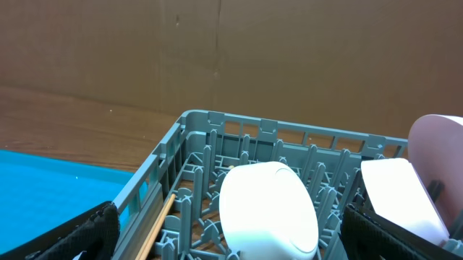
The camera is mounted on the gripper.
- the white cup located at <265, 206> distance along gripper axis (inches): 3.3
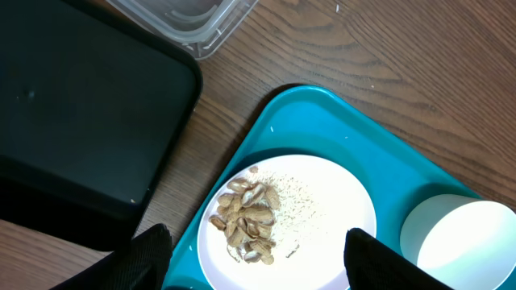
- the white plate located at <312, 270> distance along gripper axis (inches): 5.3
